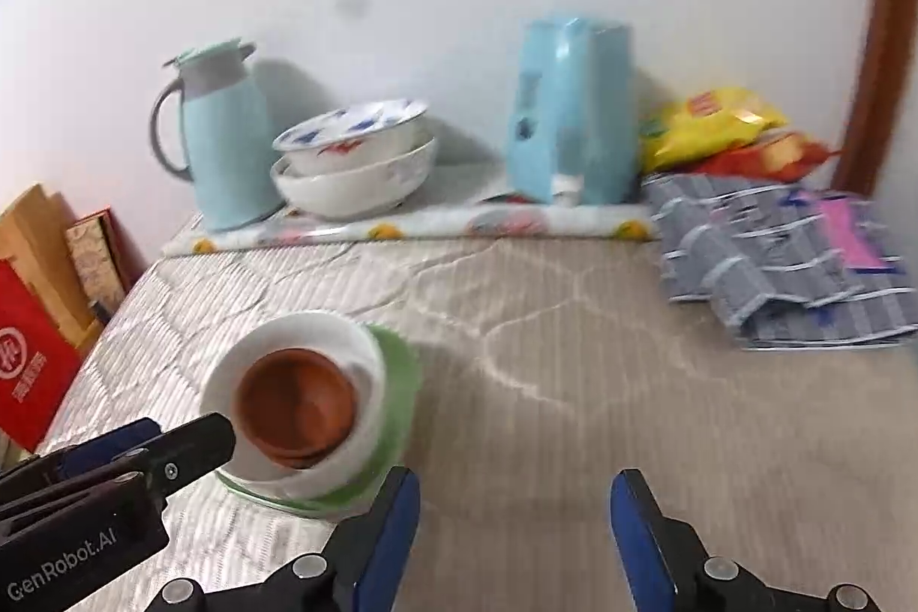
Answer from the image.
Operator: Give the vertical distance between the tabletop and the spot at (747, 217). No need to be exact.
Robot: 54mm.
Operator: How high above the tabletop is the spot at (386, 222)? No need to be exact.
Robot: 22mm.
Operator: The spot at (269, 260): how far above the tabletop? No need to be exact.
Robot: 0mm.
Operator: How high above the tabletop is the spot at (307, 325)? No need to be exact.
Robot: 72mm.
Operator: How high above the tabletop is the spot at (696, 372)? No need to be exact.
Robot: 0mm.
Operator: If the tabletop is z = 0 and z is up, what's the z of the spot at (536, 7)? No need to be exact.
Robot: 205mm.
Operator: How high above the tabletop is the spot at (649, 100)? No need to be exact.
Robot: 87mm.
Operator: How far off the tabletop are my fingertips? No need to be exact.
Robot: 139mm.
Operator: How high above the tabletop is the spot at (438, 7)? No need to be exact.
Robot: 212mm.
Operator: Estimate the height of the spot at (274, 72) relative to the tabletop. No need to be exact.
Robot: 164mm.
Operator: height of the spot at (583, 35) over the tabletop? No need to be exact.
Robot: 198mm.
